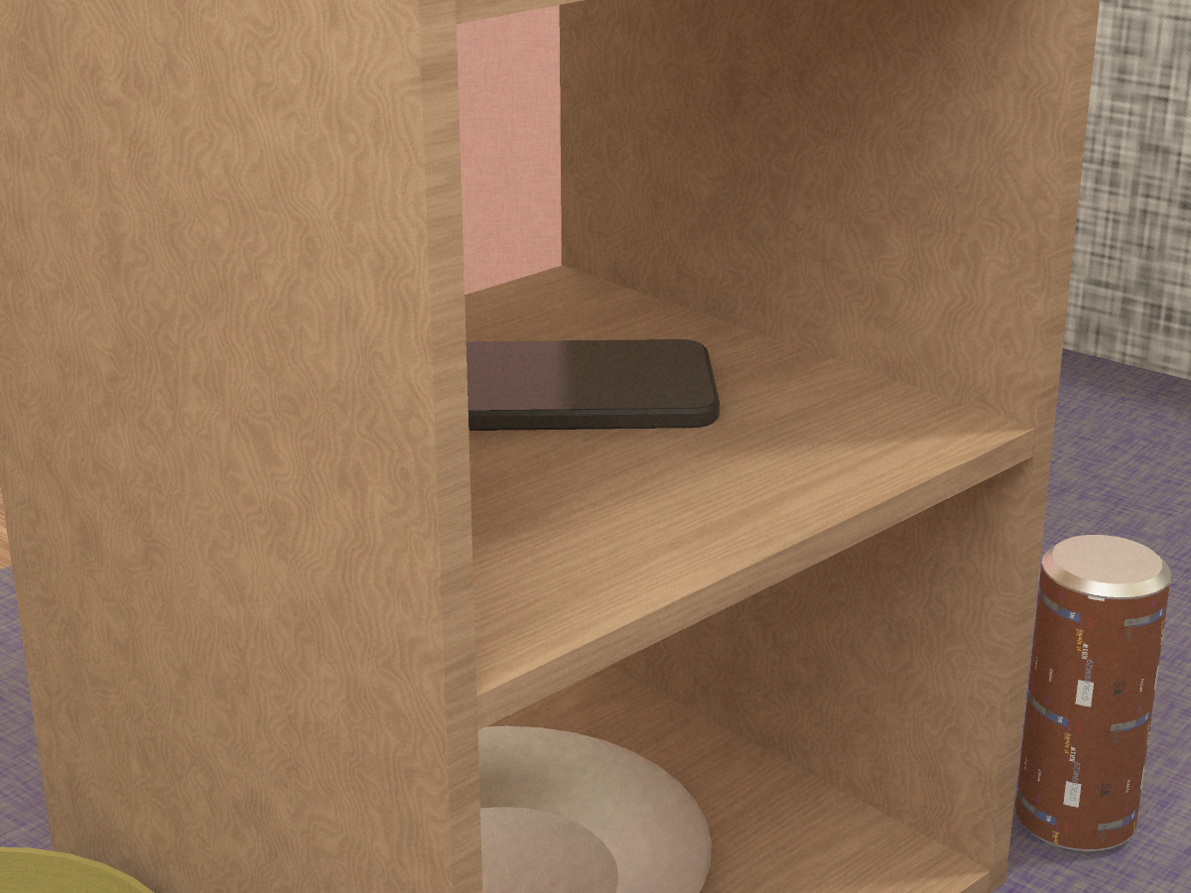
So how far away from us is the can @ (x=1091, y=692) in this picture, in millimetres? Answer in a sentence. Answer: The depth is 801 mm.
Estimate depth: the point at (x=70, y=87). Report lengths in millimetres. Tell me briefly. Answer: About 597 mm.
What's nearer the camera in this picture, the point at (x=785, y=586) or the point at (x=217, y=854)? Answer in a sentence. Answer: The point at (x=217, y=854) is closer.
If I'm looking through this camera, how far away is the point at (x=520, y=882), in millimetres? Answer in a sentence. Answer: It's about 794 mm away.
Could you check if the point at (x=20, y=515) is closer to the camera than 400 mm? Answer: no
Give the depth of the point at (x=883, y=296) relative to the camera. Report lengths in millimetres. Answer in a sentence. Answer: It's 761 mm away.
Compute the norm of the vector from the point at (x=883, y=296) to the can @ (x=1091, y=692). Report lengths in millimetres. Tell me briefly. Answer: 192 mm or so.
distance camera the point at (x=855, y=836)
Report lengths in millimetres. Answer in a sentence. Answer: I'd say 830 mm.
